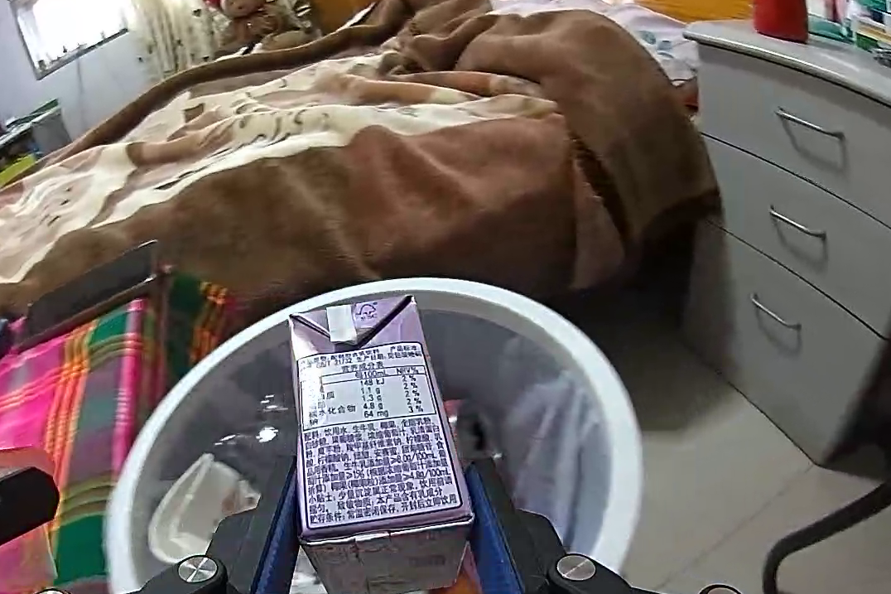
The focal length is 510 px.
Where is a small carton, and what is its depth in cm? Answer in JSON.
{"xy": [383, 498], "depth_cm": 10.3}
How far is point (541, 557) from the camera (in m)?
0.08
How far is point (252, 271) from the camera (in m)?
0.59
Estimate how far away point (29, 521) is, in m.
0.12
